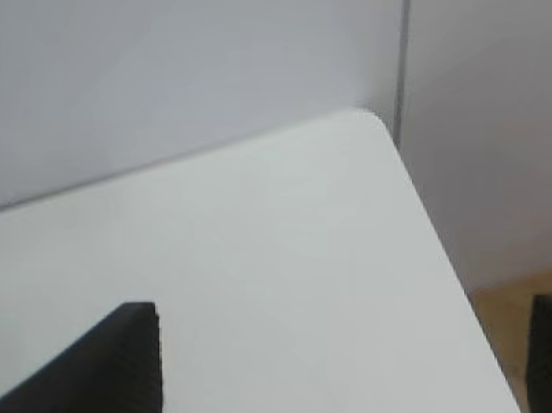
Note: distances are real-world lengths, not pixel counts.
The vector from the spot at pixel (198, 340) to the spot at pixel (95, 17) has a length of 25.1 centimetres.
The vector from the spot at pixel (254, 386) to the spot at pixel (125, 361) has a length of 42.3 centimetres.
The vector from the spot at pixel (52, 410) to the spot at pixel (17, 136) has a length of 43.7 centimetres.
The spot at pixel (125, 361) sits 10.6 centimetres from the camera.
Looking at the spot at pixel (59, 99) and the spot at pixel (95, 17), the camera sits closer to the spot at pixel (95, 17).
